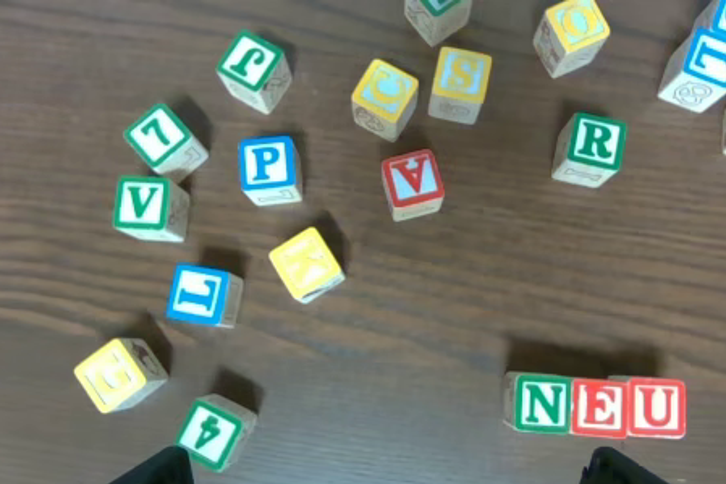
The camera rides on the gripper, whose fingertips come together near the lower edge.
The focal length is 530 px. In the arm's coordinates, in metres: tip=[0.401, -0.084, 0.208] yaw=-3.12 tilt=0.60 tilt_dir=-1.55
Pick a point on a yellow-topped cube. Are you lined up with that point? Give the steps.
Yellow-topped cube: at (303, 259)
Where the gripper would land if lowered straight down: (379, 400)
Gap right in the image ~ -0.042 m
Gap up in the image ~ 0.077 m
Image right, in the arm's axes = (cos(yaw), sin(yaw)) = (cos(-3.12), sin(-3.12)) = (-1.000, -0.022)
Image up, in the arm's axes = (-sin(yaw), cos(yaw)) = (0.022, -1.000)
Move = gap right * image right + gap up * image up = -0.042 * (-1.000, -0.022) + 0.077 * (0.022, -1.000) = (0.044, -0.076) m
Goal = tip + move = (0.401, -0.084) + (0.044, -0.076) = (0.445, -0.160) m
Distance to move = sqrt(0.044**2 + (-0.076)**2) = 0.088 m
Lined up (within 0.02 m)? 0.088 >= 0.02, so no
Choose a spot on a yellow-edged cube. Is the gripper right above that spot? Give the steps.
Yellow-edged cube: at (385, 96)
Where the gripper would land if lowered straight down: (379, 400)
Gap right in the image ~ 0.001 m
Gap up in the image ~ 0.171 m
Image right, in the arm's axes = (cos(yaw), sin(yaw)) = (cos(-3.12), sin(-3.12)) = (-1.000, -0.022)
Image up, in the arm's axes = (-sin(yaw), cos(yaw)) = (0.022, -1.000)
Move = gap right * image right + gap up * image up = 0.001 * (-1.000, -0.022) + 0.171 * (0.022, -1.000) = (0.003, -0.171) m
Goal = tip + move = (0.401, -0.084) + (0.003, -0.171) = (0.404, -0.255) m
Distance to move = sqrt(0.003**2 + (-0.171)**2) = 0.171 m
Lined up (within 0.02 m)? 0.171 >= 0.02, so no
